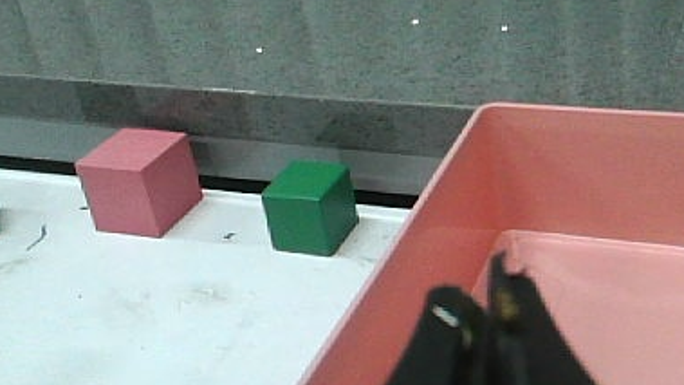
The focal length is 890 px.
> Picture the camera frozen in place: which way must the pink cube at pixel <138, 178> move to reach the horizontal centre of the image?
right
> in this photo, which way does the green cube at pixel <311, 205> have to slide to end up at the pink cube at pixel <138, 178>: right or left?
left
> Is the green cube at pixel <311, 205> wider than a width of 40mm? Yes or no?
yes
